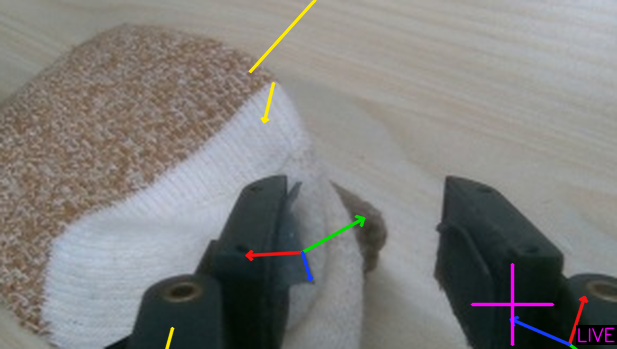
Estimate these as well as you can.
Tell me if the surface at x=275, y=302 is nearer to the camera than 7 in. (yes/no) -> yes
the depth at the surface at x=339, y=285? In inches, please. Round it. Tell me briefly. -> Around 4 in.
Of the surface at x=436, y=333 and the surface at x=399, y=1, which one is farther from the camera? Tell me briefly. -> The surface at x=399, y=1, by depth.
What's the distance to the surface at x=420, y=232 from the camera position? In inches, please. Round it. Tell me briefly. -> Approximately 6 in.
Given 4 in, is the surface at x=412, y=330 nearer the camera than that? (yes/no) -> no
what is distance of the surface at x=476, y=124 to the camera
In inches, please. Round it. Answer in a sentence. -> It's roughly 7 in from the lens.
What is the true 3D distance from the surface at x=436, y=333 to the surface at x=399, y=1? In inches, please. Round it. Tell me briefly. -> Straight line: 6 in.
